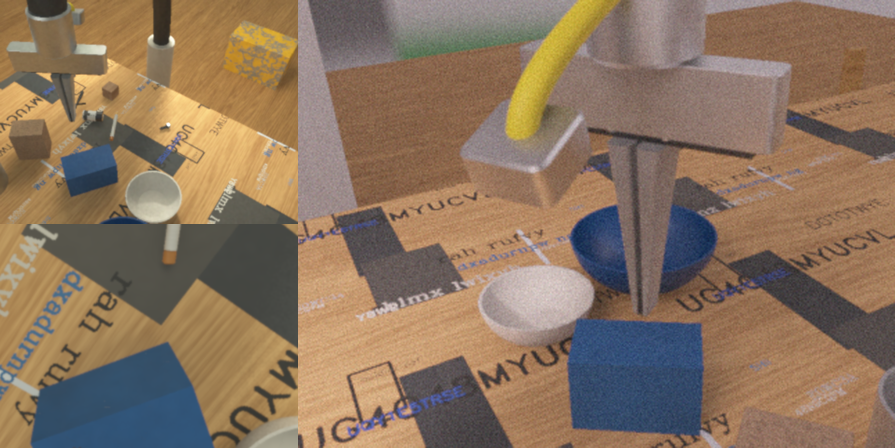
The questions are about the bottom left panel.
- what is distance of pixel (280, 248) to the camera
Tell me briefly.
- The range from the camera to pixel (280, 248) is 30.7 centimeters.
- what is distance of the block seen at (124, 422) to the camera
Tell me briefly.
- The range from the camera to the block seen at (124, 422) is 25.6 centimeters.
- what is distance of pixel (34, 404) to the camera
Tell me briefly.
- The range from the camera to pixel (34, 404) is 31.9 centimeters.
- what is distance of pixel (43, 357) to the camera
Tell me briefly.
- The range from the camera to pixel (43, 357) is 30.7 centimeters.
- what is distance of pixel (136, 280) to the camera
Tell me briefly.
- The range from the camera to pixel (136, 280) is 29.8 centimeters.
